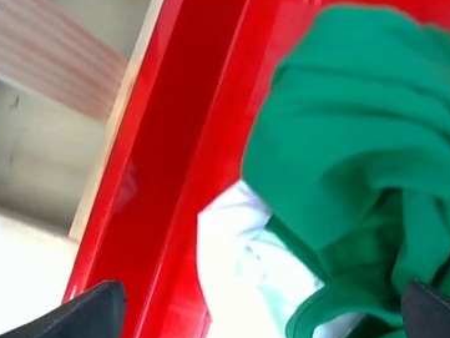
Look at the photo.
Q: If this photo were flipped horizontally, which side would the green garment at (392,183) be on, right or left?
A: left
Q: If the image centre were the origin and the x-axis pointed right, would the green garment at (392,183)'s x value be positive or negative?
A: positive
